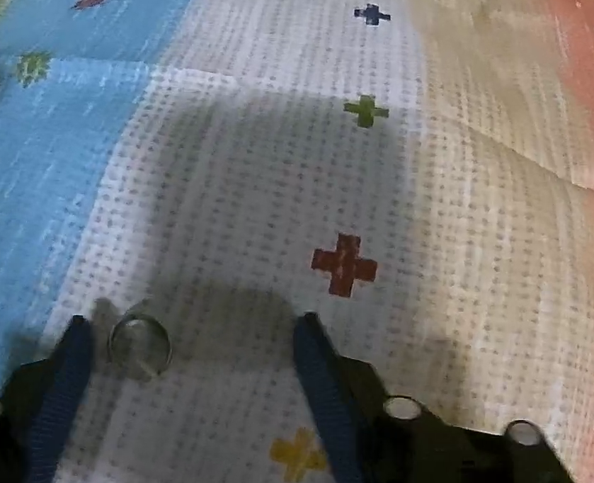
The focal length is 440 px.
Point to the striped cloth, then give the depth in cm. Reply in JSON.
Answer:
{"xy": [450, 113], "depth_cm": 16.0}

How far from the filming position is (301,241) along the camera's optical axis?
134 millimetres

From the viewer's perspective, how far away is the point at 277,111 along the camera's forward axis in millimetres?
153

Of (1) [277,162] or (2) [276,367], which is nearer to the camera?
(2) [276,367]

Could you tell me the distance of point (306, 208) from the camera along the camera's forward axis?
0.139 meters

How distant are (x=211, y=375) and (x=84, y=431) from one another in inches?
1.61

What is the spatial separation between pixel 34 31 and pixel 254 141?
13.3 cm

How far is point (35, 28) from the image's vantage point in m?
0.169

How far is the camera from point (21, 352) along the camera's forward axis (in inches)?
4.40

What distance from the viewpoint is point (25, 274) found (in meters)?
0.121

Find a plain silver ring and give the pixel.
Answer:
(140, 347)

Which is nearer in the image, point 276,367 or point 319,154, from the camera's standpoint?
point 276,367

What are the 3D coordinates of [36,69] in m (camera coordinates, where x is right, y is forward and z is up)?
(-0.112, 0.156, 0.077)

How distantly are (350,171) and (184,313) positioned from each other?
0.233ft

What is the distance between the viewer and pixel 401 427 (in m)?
0.077

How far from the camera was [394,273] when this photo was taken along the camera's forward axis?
0.436 ft

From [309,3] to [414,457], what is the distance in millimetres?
187

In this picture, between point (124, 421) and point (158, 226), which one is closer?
point (124, 421)

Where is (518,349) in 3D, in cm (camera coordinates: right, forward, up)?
(7.5, 12.8, -3.5)
